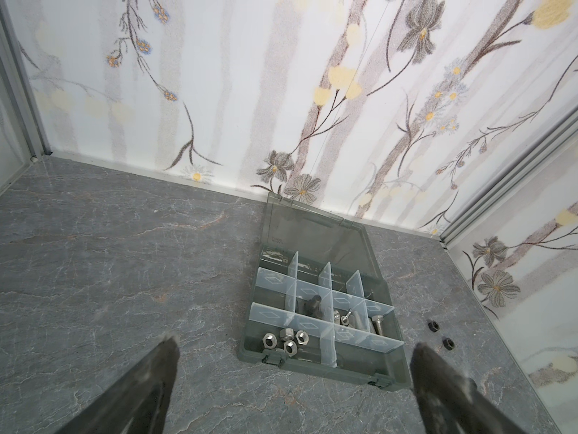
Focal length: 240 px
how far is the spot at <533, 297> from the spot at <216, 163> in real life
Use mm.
about 911 millimeters
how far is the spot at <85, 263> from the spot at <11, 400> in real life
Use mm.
about 170 millimeters
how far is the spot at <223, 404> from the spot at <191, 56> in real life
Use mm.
about 546 millimeters
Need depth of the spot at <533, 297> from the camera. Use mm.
about 648 millimeters
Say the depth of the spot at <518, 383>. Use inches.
about 21.8 inches
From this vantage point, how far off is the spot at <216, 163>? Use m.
about 0.610 meters
